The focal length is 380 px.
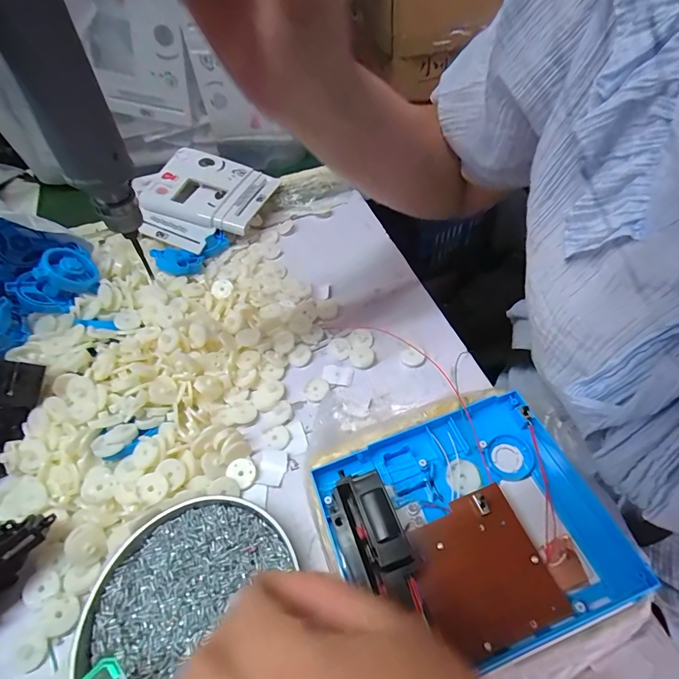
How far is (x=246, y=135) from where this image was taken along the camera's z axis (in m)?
0.56

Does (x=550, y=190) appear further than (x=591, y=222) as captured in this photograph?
Yes

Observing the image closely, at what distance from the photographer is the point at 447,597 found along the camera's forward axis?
220 mm

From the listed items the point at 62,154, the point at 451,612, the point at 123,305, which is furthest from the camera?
the point at 123,305

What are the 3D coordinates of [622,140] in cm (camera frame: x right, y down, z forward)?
(14.1, -9.9, 19.2)

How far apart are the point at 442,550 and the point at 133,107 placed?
24.41 inches

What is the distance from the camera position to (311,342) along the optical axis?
0.38m

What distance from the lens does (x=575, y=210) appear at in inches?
8.48

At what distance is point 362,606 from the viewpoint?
0.495 feet

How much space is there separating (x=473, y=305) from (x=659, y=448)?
81.4 cm

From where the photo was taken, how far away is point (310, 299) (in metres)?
0.42

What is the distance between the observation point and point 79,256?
394mm

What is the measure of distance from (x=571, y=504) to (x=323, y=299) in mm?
283

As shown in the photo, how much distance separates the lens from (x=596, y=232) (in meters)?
0.20

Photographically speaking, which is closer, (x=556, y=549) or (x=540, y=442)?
(x=556, y=549)

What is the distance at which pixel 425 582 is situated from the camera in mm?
225

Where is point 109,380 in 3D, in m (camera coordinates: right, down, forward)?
(-0.204, 0.036, 0.341)

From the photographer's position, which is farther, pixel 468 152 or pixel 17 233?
pixel 17 233

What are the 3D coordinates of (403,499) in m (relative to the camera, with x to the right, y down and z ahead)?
(0.043, 0.108, 0.260)

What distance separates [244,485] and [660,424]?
0.878ft

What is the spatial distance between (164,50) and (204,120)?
0.296ft

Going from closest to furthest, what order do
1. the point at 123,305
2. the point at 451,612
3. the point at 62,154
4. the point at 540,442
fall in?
the point at 62,154 → the point at 451,612 → the point at 540,442 → the point at 123,305

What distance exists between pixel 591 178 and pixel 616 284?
64 millimetres
